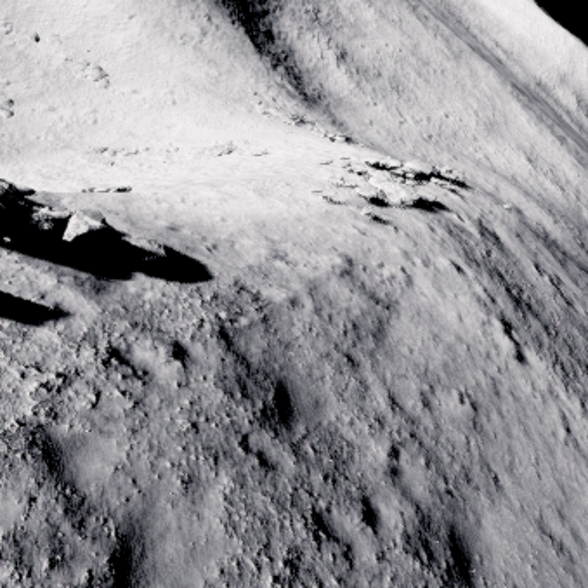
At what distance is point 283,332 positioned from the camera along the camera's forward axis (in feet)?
37.8

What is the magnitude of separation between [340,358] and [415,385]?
2.05 m

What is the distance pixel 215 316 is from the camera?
10895mm

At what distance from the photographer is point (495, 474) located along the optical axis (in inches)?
454

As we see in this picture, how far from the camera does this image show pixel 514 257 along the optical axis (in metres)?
25.6

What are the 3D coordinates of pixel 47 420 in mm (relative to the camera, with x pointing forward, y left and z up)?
(7196, 3158, -1670)

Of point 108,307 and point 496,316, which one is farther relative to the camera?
point 496,316

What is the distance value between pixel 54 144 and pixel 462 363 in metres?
38.6

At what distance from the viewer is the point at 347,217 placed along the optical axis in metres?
21.5

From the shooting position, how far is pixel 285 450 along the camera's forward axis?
8.85 metres

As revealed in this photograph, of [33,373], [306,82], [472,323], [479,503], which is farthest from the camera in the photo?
[306,82]

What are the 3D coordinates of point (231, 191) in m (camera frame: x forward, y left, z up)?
(22.60, 2.35, 3.84)

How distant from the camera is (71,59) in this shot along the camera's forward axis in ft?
187

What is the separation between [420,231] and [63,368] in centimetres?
1672

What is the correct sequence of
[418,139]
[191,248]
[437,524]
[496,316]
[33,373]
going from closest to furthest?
[33,373], [437,524], [191,248], [496,316], [418,139]

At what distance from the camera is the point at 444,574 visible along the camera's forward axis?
336 inches

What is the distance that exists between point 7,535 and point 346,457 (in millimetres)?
5443

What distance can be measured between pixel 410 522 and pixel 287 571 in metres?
2.85

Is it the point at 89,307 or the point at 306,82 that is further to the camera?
the point at 306,82

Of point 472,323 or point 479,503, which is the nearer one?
point 479,503

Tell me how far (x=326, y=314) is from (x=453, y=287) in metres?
7.42

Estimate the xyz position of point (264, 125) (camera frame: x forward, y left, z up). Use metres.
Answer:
(51.42, 2.38, 14.37)

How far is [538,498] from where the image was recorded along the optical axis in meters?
11.7
